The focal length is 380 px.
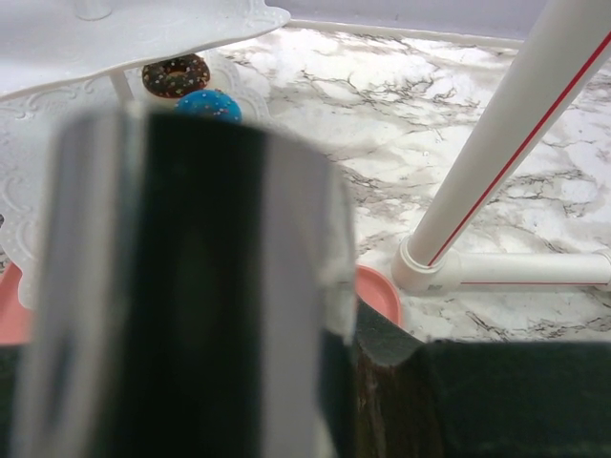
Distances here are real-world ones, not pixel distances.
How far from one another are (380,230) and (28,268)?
0.29 m

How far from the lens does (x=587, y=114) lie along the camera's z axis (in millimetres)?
402

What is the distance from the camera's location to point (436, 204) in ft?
0.69

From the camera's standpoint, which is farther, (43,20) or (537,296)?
(537,296)

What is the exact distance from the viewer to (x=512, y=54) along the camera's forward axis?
1.467ft

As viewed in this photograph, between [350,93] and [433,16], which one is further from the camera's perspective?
[433,16]

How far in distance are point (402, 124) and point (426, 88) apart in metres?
0.07

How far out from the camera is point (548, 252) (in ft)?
1.05

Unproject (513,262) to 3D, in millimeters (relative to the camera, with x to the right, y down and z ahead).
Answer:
(158, 24, 286)

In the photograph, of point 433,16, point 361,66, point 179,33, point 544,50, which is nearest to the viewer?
point 544,50

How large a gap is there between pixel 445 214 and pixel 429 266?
0.204 feet

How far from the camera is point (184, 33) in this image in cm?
23.7

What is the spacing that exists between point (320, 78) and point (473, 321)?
0.30 m

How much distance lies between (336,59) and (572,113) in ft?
0.87

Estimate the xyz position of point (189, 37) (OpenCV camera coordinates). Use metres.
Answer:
(-0.075, -0.123, 0.234)

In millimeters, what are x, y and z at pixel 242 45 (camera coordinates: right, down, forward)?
(-78, -222, 443)

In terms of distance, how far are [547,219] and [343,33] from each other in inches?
12.41

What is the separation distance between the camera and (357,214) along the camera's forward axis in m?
0.33

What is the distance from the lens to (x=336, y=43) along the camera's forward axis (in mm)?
449

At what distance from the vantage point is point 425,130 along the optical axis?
385mm

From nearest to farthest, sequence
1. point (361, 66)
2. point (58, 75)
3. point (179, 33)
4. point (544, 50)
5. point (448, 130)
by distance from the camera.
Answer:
point (544, 50)
point (58, 75)
point (179, 33)
point (448, 130)
point (361, 66)

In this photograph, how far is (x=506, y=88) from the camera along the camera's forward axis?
0.461ft

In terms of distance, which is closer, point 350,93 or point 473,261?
point 473,261
